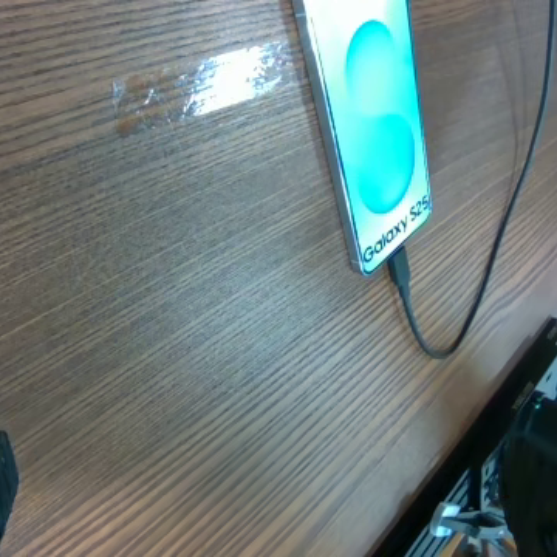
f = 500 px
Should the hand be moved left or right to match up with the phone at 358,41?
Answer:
right
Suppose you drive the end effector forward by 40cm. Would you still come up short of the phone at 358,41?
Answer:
nope
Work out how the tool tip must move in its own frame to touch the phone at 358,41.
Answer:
4.2cm right; 7.0cm up; 17.6cm forward
